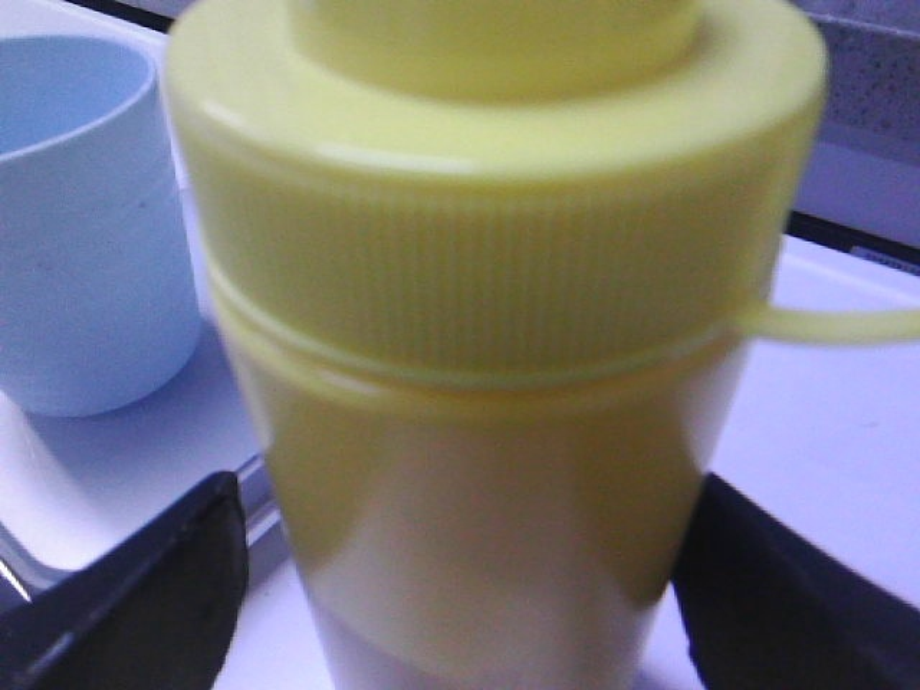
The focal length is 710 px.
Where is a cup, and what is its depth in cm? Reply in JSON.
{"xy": [101, 322], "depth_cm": 17.5}
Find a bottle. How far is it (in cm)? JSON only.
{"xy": [493, 219], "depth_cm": 5.5}
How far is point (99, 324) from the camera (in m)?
0.175
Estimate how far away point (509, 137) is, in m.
0.061
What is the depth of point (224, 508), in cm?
10.2
